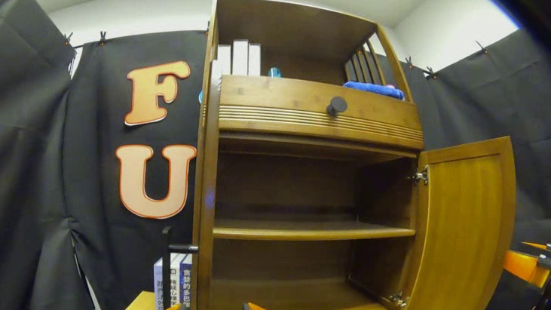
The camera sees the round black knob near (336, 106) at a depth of 0.505 m.
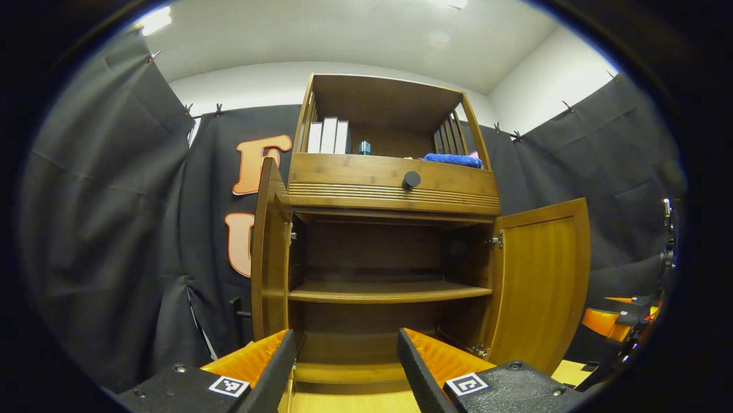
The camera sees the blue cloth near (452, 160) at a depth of 0.616 m.
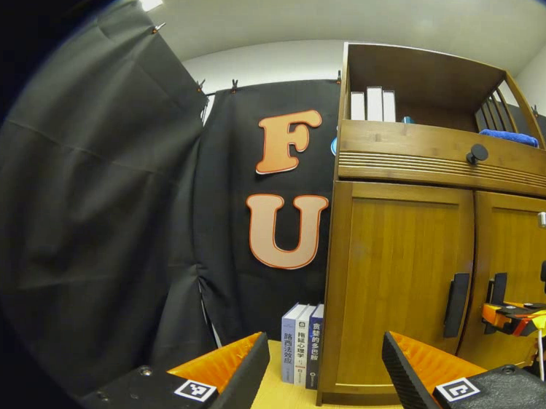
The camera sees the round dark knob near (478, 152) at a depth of 0.308 m.
